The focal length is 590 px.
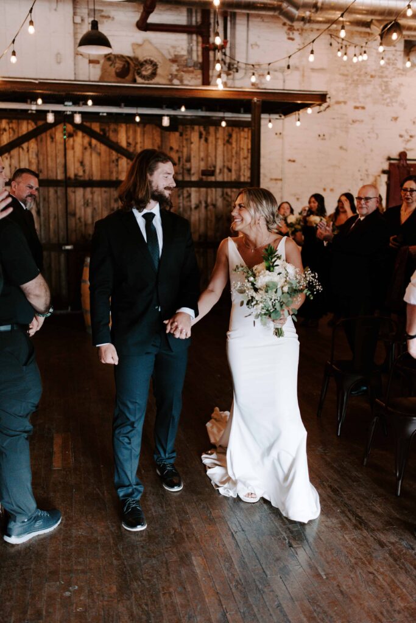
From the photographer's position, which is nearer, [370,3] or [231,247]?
[231,247]

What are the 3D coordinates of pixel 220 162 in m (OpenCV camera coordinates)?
(0.20, -2.45, 9.61)

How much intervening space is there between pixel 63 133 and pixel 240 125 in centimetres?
281

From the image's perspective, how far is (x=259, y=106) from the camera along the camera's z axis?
841cm

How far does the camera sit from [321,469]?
3678mm

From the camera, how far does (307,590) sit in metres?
2.46

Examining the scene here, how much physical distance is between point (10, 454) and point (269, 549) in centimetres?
129

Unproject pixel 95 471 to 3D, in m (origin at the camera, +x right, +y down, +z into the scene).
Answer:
(-0.70, 0.99, 3.64)

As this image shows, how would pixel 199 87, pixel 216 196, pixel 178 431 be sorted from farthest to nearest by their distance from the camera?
pixel 216 196 > pixel 199 87 > pixel 178 431

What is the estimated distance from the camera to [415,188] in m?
5.35

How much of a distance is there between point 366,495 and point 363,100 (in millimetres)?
8611

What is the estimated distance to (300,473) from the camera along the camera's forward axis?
305cm

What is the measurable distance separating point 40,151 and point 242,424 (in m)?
7.04

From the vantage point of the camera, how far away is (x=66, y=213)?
361 inches

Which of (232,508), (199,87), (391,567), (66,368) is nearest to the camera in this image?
(391,567)

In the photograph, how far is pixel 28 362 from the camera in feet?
8.89

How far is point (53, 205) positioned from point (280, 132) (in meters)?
3.98

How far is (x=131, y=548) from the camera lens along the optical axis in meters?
2.77

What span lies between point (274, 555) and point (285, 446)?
582 millimetres

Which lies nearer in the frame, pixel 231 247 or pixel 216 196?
pixel 231 247

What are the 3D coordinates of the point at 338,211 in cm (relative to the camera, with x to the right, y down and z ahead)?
(169, -130, 759)

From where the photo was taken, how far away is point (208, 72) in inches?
367
